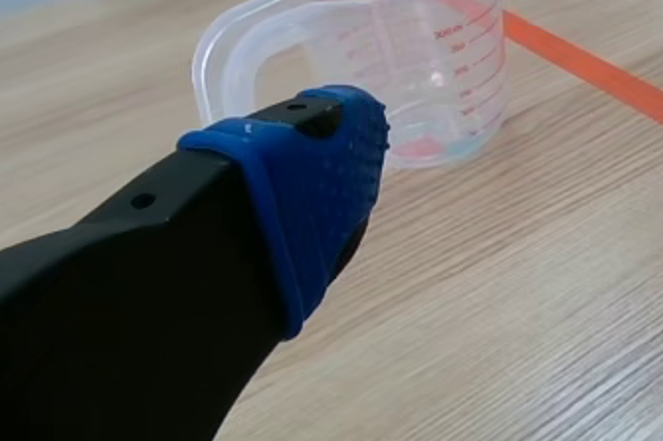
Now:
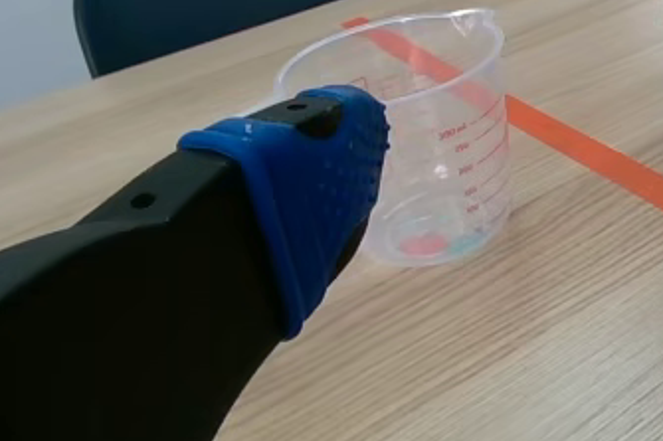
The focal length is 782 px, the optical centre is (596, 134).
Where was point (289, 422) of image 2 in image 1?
hidden
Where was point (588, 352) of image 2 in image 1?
[578, 250]
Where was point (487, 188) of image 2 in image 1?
[482, 92]
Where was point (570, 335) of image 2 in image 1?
[561, 234]
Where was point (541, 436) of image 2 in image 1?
[530, 324]
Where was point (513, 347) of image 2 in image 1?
[505, 243]
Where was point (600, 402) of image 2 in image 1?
[589, 295]
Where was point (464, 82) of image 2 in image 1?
out of view
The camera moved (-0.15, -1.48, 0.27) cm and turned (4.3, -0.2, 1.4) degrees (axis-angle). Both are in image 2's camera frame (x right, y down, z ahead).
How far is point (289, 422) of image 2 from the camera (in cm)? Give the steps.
Same point in image 1: hidden, so can't triangulate
Depth by eye ~ 26.6 cm
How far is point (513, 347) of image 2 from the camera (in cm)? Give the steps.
Same point in image 1: (505, 243)
Lens distortion: small
Corrected for the turn = (505, 243) rotated by (-4.3, 0.2, -1.4) degrees = (510, 306)
Shift in y = 306 - 347 = -41 px
Pixels from centre = 306 - 134 = 172 px
Depth = (focal length * move down - pixels from centre * move ahead) / shift = (782 * (-1.48) - 172 * 0.27) / (-41) = (-1157.36 - 46.44) / (-41) = -1203.8 / (-41) = 29.4 cm
